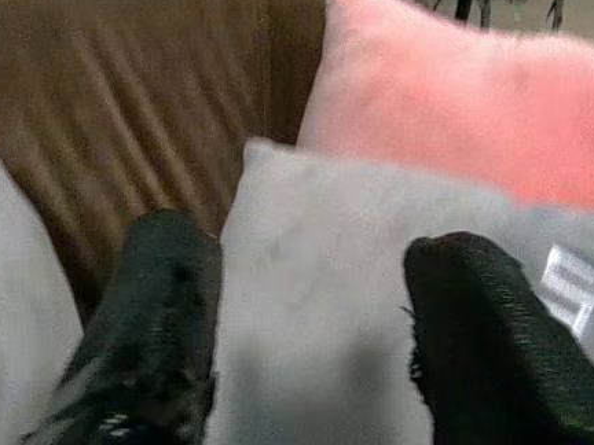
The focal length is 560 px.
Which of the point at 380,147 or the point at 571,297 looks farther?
the point at 380,147

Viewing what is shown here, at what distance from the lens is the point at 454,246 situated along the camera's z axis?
90 millimetres

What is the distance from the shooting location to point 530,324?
0.071 m

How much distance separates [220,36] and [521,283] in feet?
1.578

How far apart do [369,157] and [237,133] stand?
16.0 cm

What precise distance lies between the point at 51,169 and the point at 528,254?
0.377m

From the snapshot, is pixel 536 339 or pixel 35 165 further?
pixel 35 165

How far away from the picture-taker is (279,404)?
0.272 meters

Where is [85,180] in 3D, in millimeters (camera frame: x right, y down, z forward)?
(-184, -37, 477)

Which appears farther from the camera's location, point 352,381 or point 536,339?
point 352,381

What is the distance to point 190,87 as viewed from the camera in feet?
1.663

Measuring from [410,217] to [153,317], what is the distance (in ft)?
0.774

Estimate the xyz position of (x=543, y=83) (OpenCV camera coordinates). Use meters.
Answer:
(0.168, -0.096, 0.382)

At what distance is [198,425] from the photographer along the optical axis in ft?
0.226

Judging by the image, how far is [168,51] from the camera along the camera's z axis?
49.5 centimetres

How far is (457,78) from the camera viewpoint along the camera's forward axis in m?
0.407

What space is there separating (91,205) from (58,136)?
6.6 cm

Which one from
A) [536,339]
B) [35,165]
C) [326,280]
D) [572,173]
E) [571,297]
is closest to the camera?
[536,339]

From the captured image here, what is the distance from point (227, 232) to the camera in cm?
36.9

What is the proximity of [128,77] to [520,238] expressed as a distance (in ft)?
1.188

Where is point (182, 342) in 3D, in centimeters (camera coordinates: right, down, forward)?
(-1.4, 1.4, 6.6)

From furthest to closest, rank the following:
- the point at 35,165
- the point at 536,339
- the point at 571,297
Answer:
1. the point at 35,165
2. the point at 571,297
3. the point at 536,339

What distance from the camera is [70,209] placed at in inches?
18.67
